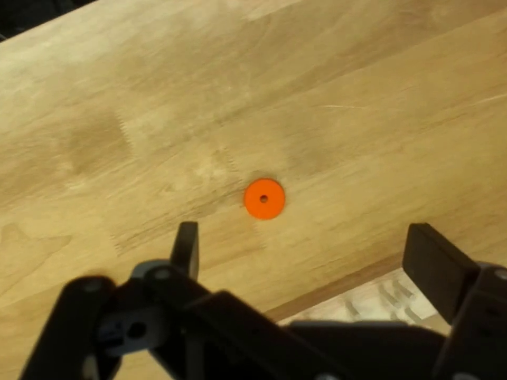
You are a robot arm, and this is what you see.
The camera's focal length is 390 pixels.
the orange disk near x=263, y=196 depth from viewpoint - 0.361 m.
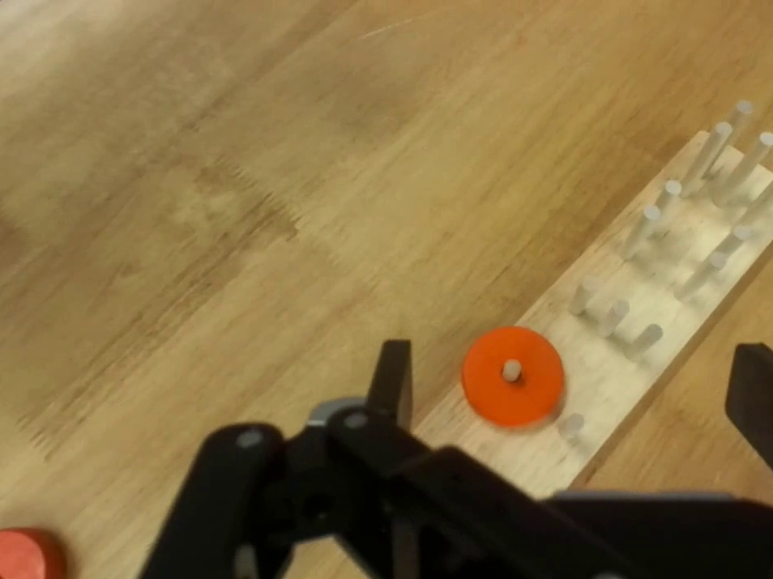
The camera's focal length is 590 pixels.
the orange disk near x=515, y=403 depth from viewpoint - 0.212 m.
